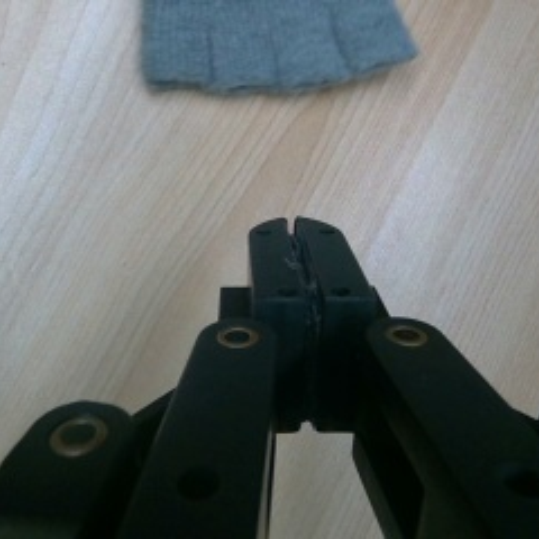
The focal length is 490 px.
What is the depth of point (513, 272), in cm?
17.7
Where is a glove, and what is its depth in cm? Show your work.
Position in the image: (223, 46)
Edges: (142, 46), (414, 46)
Span in pixels = 414 − 142 = 272 px
Physical span ≈ 9.6 cm
Distance = focal length × physical span ÷ span in pixels = 490 × 9.6 ÷ 272 = 17.3 cm
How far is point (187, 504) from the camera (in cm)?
4.8
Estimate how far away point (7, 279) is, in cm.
15.6
